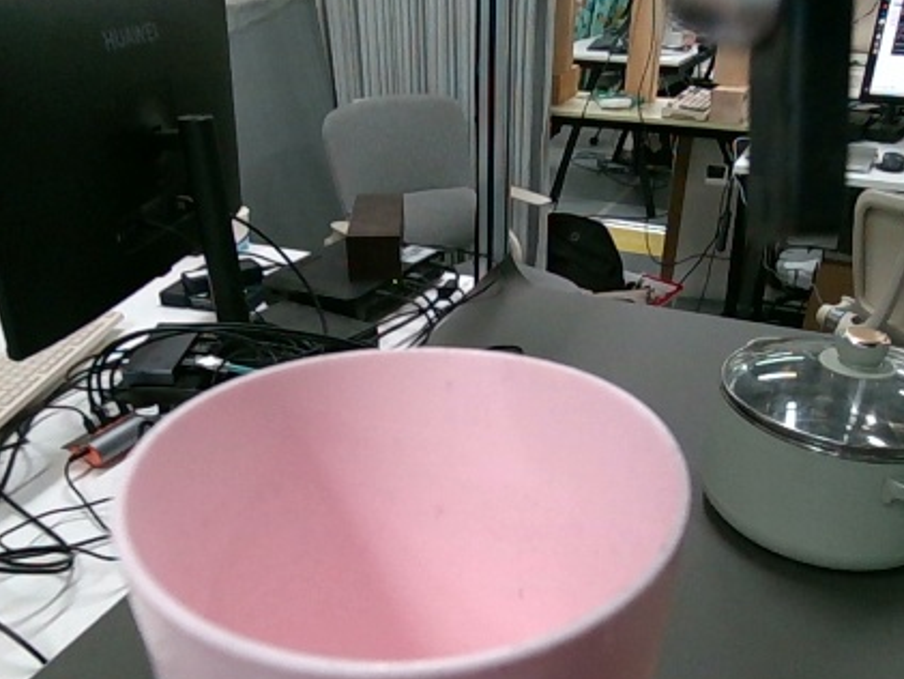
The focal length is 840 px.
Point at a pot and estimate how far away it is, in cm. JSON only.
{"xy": [844, 443], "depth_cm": 68.5}
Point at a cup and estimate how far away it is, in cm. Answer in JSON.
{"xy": [400, 557], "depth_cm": 14.7}
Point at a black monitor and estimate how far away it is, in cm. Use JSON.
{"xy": [84, 95], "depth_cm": 84.0}
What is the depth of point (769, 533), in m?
0.77
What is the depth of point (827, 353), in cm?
78.3
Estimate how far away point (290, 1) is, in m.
2.35
